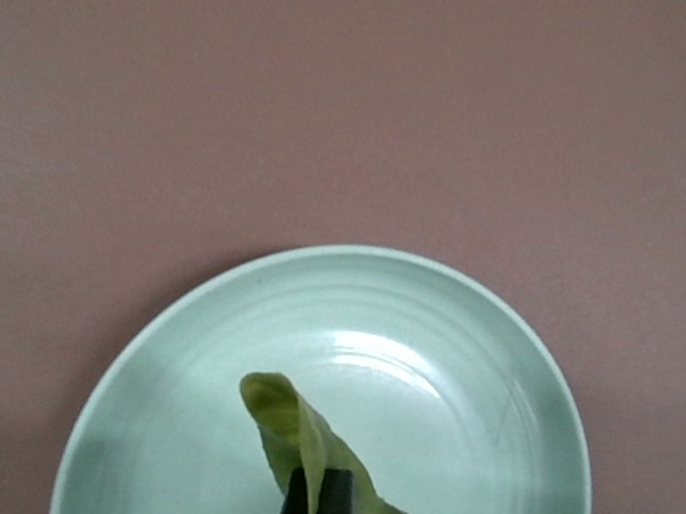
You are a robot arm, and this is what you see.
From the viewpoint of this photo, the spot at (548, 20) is 0.267 m away.
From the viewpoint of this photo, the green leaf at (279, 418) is 0.158 m away.
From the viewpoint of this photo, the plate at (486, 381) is 0.237 m away.
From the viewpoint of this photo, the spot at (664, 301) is 0.273 m away.
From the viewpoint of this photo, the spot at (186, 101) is 0.230 m away.
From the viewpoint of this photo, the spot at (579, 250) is 0.264 m away.
